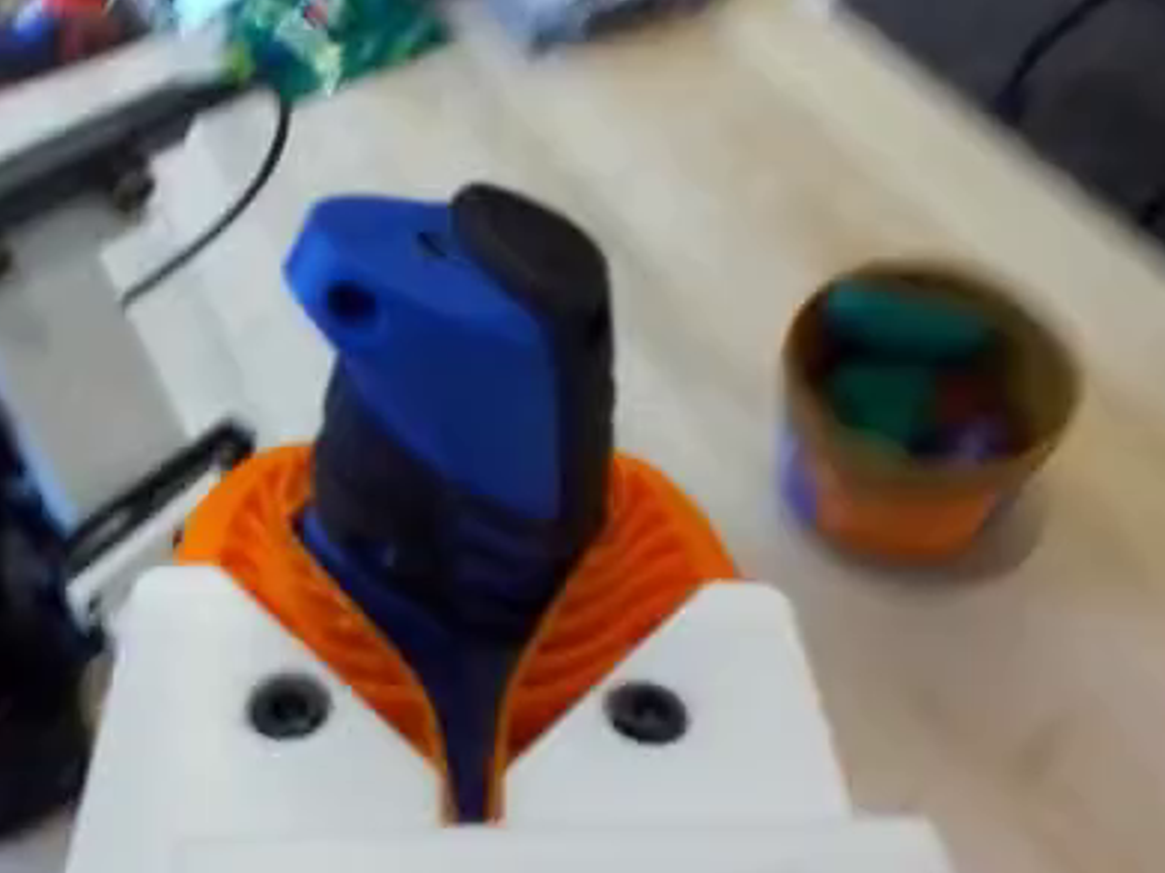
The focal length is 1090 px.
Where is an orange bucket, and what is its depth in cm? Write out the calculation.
Position in the image: (931, 499)
Opposite edges: (932, 263), (932, 564)
Size in pixels = 564 - 263 = 301 px
True size ≈ 15.9 cm
Distance from the camera = focal length × true size / size in pixels = 1090 × 15.9 / 301 = 57.6 cm
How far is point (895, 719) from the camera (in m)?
0.53
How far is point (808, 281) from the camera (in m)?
0.73
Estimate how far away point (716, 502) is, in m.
0.62
